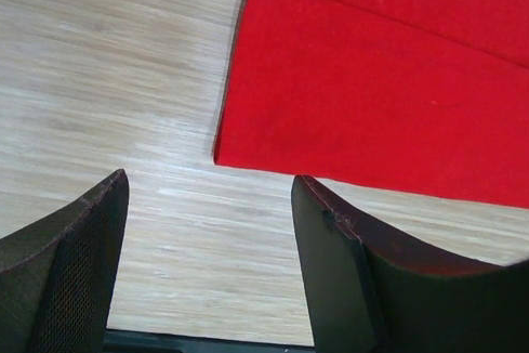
Along the tool axis, the red cloth at (x=400, y=59) sits beyond the tool tip by 15.5 centimetres.
The arm's lateral step to align the jaws with the red cloth at (x=400, y=59) is 13.5 centimetres to the right.
